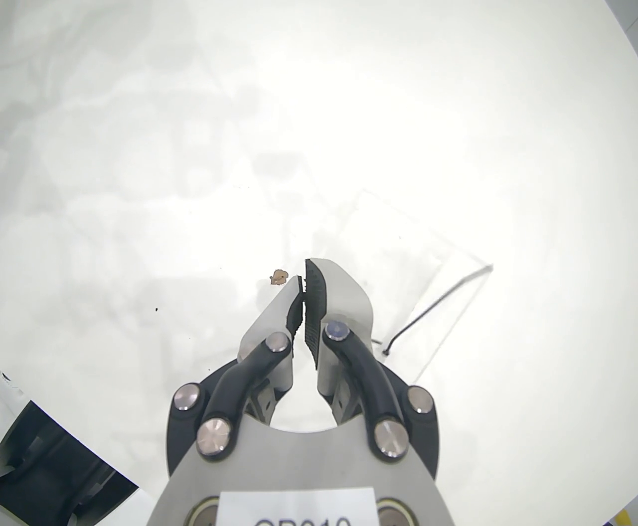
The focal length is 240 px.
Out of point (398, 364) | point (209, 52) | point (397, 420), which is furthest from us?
point (398, 364)

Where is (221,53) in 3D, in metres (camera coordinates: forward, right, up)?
(0.172, -0.073, 0.142)

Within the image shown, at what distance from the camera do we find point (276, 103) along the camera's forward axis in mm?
179

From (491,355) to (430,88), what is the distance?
0.23 metres

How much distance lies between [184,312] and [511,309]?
0.27 meters

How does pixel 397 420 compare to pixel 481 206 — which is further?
pixel 481 206

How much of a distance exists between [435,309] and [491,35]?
22.7 cm

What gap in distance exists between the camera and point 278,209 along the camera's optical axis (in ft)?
0.62

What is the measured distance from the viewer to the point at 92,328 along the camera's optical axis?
0.17m

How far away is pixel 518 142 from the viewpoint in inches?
7.69

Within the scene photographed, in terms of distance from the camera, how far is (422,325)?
20.5 centimetres

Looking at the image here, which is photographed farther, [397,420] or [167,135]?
[167,135]

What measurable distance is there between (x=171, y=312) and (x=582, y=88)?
0.39m

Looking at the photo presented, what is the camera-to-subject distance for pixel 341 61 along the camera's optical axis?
0.589 feet

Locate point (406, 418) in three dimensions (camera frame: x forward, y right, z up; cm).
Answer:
(6.3, 2.3, -4.5)

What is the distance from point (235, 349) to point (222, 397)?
5.58 inches

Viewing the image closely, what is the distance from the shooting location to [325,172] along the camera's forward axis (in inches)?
7.45

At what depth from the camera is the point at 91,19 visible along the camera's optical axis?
0.16 metres

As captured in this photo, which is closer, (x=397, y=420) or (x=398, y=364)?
(x=397, y=420)

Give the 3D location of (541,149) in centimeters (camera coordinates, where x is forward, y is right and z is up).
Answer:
(19.6, 18.4, 8.3)

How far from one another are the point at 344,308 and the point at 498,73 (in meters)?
0.23

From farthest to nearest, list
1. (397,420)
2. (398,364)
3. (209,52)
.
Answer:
1. (398,364)
2. (209,52)
3. (397,420)

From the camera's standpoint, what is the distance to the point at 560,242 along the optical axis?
0.20 meters
